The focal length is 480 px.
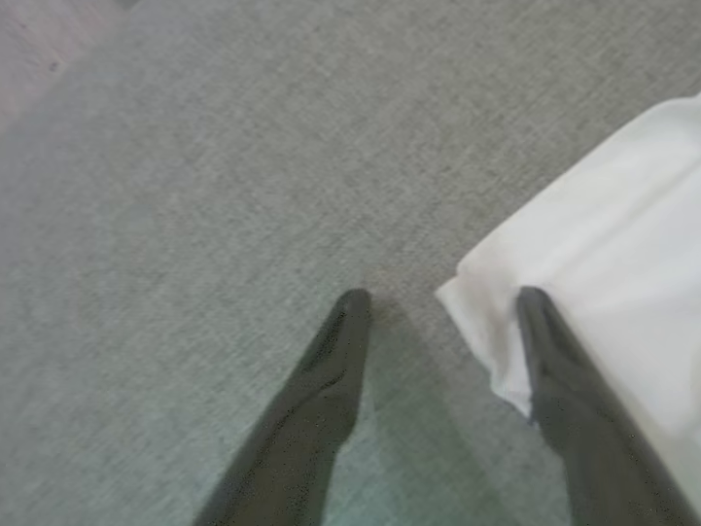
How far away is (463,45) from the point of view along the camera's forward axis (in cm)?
11.3

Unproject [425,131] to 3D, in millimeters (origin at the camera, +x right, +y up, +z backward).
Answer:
(18, 31, -112)

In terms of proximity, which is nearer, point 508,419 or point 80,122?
point 508,419

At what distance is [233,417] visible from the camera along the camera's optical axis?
4.56 inches

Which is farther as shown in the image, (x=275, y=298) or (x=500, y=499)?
(x=275, y=298)

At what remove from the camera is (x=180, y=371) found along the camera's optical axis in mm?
121

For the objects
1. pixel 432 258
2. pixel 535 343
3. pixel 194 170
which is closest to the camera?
pixel 535 343

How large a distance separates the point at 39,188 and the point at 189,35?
58mm

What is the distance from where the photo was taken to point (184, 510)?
0.381 ft

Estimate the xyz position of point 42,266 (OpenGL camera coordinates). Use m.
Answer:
(-0.079, -0.001, -0.138)

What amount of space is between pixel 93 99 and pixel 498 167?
0.112 metres

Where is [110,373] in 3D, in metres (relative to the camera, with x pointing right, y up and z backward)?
(-0.058, -0.027, -0.127)

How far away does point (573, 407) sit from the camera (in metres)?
0.071

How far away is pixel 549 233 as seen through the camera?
0.332ft

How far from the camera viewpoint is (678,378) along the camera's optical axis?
0.090m

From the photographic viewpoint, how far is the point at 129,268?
0.130m

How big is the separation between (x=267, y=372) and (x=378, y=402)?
0.027m

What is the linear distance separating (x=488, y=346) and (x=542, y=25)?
0.078m

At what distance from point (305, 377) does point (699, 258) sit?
0.085m

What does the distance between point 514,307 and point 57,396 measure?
114mm

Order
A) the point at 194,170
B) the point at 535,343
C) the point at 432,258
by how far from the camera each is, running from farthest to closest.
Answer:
1. the point at 194,170
2. the point at 432,258
3. the point at 535,343

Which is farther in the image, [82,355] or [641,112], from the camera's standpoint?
[82,355]

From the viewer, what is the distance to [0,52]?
25.01 inches
